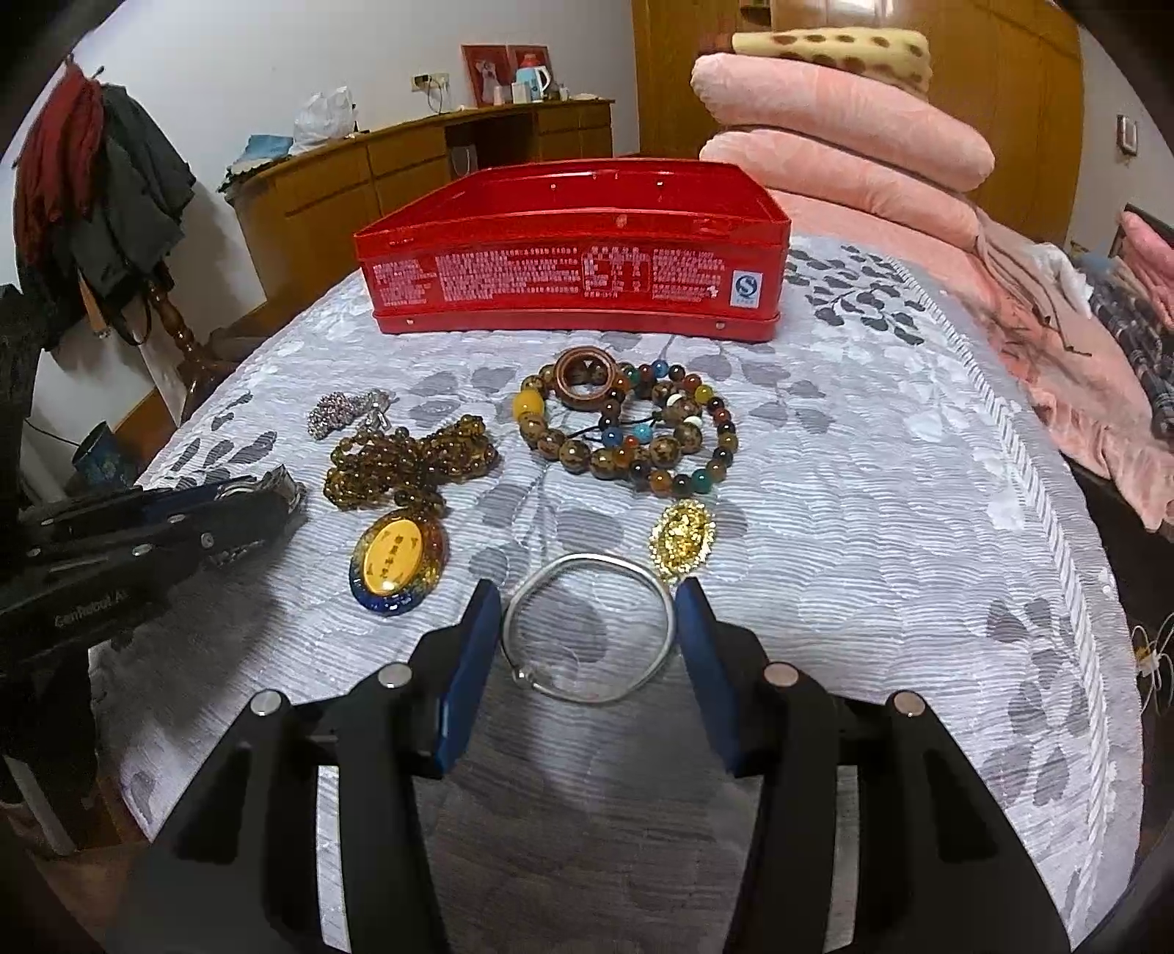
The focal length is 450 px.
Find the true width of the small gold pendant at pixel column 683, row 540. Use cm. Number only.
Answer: 2.4
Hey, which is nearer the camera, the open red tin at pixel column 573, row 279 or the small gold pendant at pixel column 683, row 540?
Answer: small gold pendant
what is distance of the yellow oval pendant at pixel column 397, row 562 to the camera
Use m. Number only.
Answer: 0.134
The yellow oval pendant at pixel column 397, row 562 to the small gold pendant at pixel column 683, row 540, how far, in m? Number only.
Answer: 0.091
